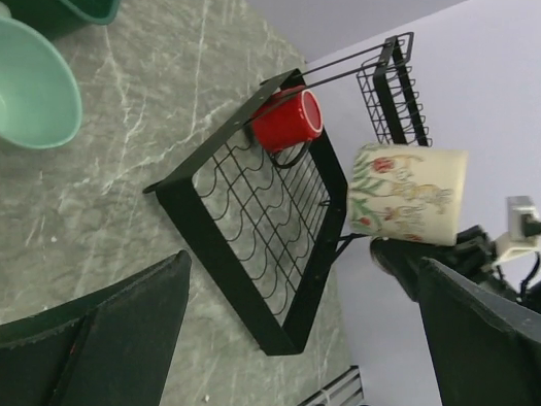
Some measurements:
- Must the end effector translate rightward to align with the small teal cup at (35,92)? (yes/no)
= No.
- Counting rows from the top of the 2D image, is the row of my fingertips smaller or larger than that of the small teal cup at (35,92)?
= Larger.
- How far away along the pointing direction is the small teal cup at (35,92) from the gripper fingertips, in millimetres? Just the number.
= 198
